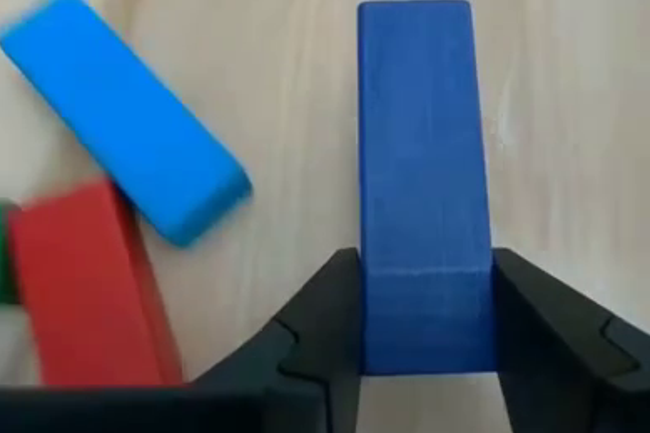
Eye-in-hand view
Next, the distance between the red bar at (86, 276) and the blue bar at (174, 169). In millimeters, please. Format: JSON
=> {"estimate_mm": 30}
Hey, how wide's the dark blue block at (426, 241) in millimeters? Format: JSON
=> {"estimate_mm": 23}
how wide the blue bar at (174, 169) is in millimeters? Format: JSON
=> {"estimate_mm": 24}
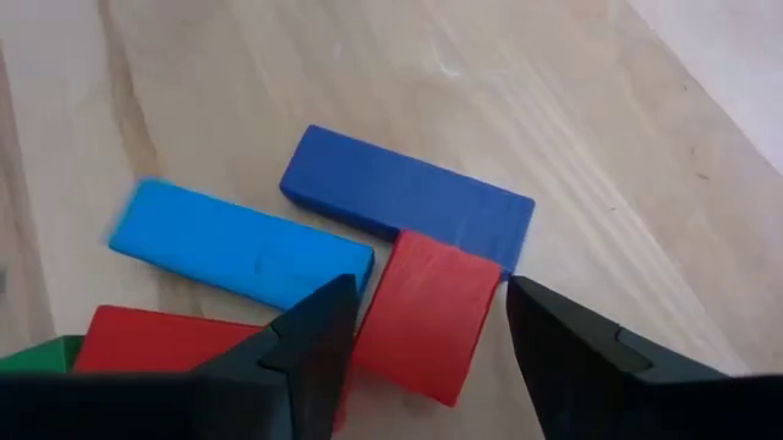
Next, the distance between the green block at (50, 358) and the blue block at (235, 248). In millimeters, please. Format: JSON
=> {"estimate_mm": 56}
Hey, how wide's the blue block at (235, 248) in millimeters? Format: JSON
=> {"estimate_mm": 23}
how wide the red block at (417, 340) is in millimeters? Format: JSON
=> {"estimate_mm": 27}
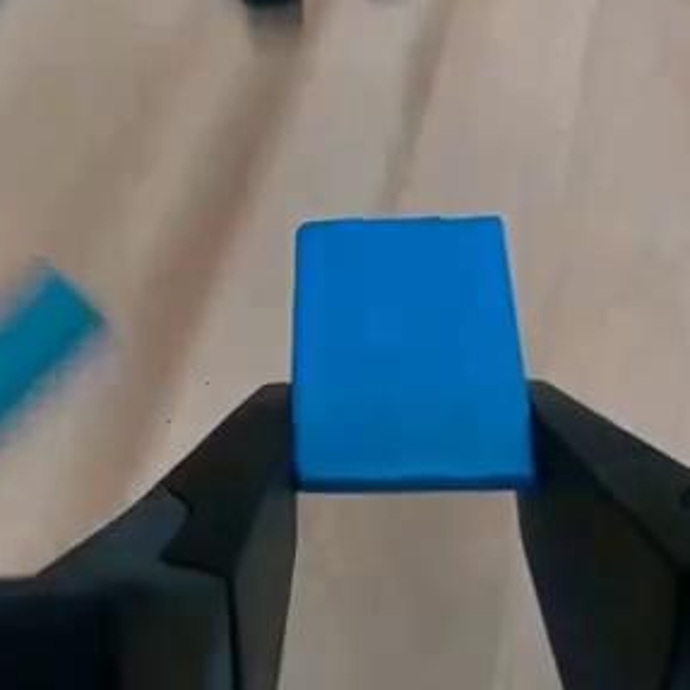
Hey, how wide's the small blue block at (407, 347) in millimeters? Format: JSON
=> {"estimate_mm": 28}
